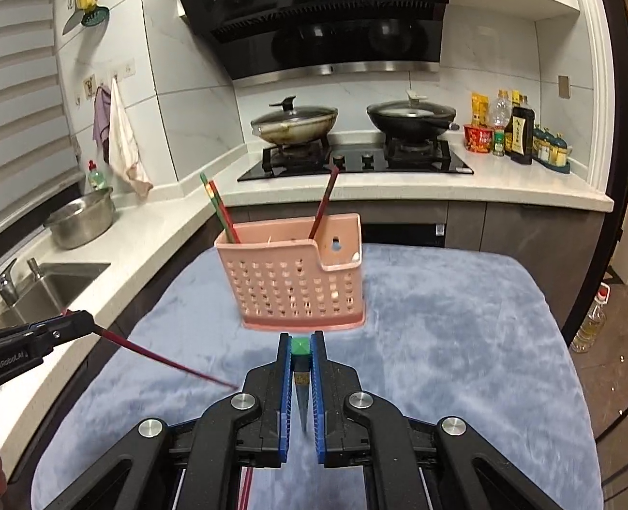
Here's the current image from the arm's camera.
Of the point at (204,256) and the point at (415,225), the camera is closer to the point at (204,256).
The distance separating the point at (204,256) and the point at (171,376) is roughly 34.7 cm.
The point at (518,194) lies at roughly 69.7 cm from the camera.
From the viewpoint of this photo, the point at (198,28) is 81.2 cm away.
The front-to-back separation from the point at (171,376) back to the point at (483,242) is 44.9 cm.
